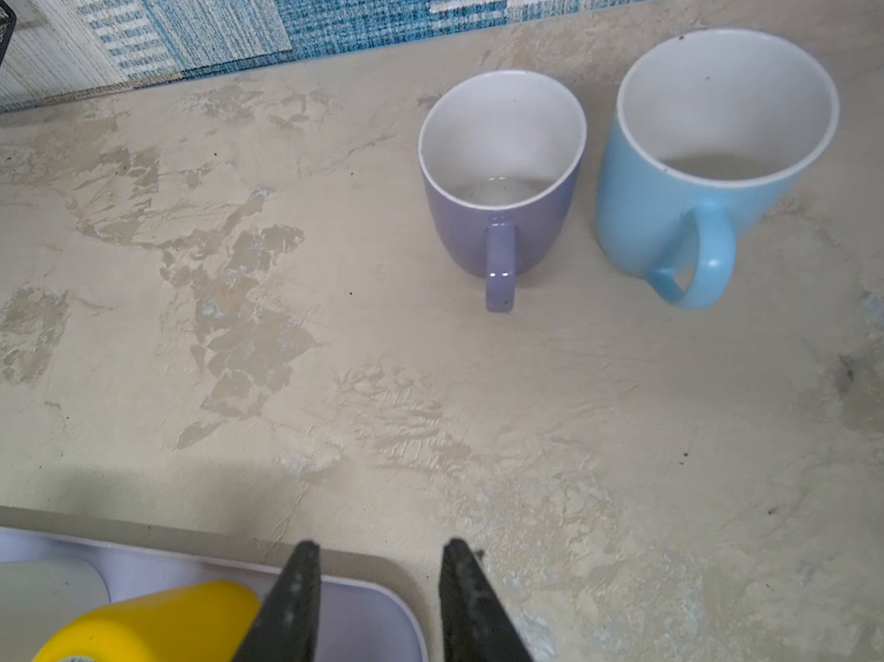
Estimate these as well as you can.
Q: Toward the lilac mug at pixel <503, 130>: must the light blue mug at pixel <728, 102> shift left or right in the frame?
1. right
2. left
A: 2.
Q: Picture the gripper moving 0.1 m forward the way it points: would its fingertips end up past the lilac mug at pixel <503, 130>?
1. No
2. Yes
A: 1.
